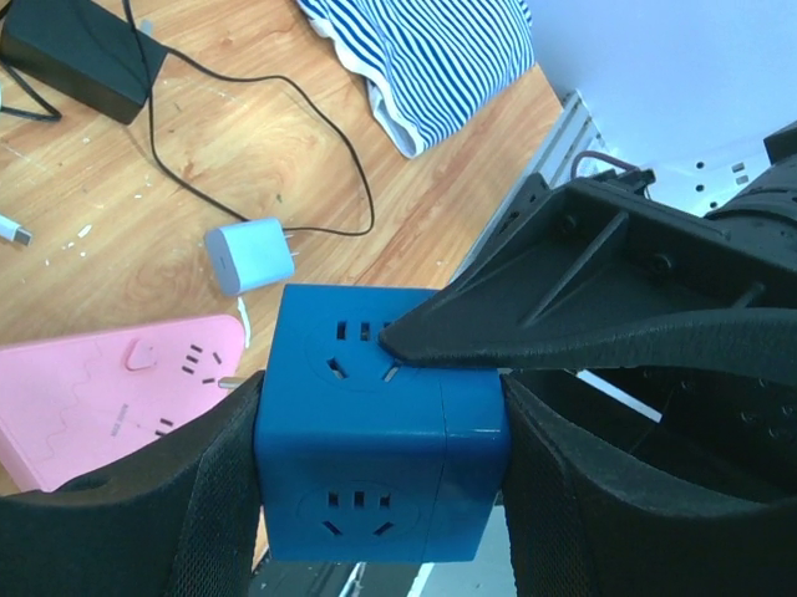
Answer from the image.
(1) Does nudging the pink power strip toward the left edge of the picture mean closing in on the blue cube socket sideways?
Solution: No
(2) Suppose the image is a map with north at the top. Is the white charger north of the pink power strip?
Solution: Yes
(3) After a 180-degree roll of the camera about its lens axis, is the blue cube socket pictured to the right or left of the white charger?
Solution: Left
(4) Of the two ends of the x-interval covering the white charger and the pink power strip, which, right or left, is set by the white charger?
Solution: Right
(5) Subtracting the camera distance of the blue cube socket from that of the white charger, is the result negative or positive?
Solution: Positive
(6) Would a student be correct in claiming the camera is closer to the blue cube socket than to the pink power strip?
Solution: Yes
